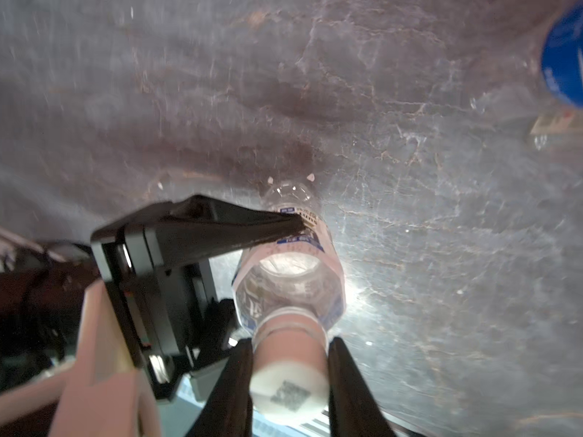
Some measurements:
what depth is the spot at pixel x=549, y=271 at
Roughly 28.0 cm.
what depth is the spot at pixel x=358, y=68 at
Roughly 25.6 cm.
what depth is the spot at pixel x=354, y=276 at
Roughly 30.8 cm.
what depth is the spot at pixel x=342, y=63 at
Roughly 25.7 cm.
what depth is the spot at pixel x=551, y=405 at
Roughly 31.7 cm.
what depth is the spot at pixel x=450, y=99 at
Roughly 25.3 cm.
